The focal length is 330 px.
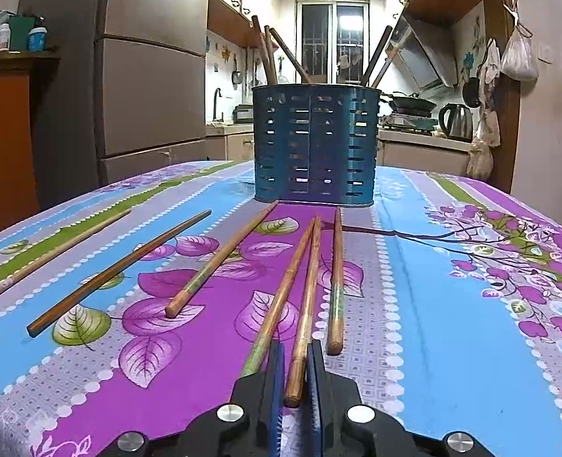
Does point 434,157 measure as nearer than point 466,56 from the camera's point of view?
Yes

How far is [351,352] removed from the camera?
0.133 metres

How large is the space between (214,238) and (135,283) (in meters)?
0.091

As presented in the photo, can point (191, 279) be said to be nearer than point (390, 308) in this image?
No

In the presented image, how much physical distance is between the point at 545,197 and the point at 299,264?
1.498 meters

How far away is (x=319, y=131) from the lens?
35.2cm

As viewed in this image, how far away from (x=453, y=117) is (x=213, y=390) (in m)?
1.810

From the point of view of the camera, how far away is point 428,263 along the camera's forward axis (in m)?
0.220

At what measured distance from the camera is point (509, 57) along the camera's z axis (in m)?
0.952

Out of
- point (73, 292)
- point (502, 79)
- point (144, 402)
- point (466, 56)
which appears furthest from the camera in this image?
point (466, 56)

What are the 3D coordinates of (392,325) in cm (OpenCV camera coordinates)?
(5.6, 4.8, 15.0)

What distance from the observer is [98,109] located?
2.444 feet

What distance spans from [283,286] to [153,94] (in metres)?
0.962

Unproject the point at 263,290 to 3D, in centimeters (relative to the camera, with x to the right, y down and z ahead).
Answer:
(-1.0, 3.6, 18.6)

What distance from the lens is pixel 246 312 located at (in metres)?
0.166

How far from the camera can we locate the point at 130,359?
126 millimetres

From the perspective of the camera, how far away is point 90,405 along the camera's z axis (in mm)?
97
